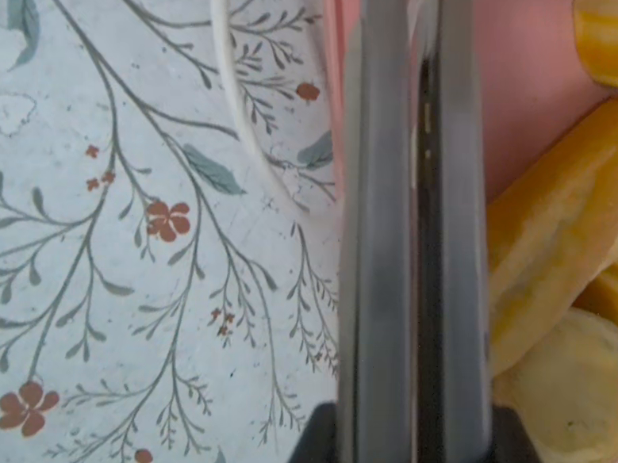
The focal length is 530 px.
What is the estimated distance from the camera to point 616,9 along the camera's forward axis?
0.214 meters

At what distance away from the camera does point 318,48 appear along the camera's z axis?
203mm

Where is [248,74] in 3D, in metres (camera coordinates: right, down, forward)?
(-0.021, -0.055, 0.198)

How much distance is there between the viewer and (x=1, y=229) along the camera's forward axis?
19.2 cm

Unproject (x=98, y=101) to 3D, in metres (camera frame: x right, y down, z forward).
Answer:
(-0.066, -0.041, 0.186)

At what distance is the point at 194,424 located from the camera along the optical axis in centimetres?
24.8

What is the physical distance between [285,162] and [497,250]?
0.094 metres

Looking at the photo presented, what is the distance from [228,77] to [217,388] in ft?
0.400

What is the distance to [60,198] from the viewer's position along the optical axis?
194 millimetres

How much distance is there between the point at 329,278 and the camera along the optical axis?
0.246m

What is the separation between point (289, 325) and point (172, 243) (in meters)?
0.064

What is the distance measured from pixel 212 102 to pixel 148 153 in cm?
2.7

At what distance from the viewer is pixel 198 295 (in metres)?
0.226

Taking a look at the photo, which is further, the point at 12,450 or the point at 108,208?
the point at 12,450

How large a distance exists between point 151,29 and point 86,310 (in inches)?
3.71

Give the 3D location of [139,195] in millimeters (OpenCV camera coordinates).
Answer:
(-57, -14, 202)

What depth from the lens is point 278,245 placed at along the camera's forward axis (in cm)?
23.0

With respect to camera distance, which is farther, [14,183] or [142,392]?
[142,392]

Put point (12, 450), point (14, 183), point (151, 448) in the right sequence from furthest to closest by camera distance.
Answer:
point (151, 448) → point (12, 450) → point (14, 183)

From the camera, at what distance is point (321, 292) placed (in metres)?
0.248

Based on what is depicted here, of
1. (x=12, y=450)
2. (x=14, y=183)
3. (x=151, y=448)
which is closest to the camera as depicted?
(x=14, y=183)

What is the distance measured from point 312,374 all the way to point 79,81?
0.153 meters

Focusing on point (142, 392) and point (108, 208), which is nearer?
point (108, 208)
